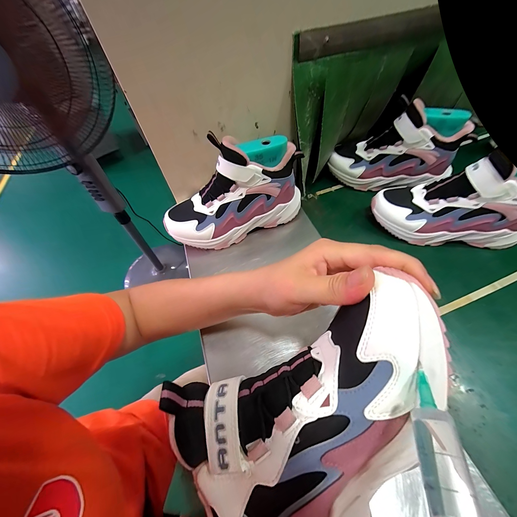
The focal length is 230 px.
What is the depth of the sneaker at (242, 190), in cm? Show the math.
Opposite edges: (166, 211), (298, 211)
Real size across the line of sight: about 21.8 cm
Size in pixels = 298 - 166 = 132 px
Distance from the camera = focal length * real size / size in pixels = 230 * 21.8 / 132 = 38.0 cm
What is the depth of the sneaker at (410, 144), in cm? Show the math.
Opposite edges: (347, 186), (469, 111)
Real size across the line of sight: about 28.6 cm
Size in pixels = sqrt((469 - 347)^2 + (186 - 111)^2) = 143 px
Distance from the camera = focal length * real size / size in pixels = 230 * 28.6 / 143 = 46.0 cm
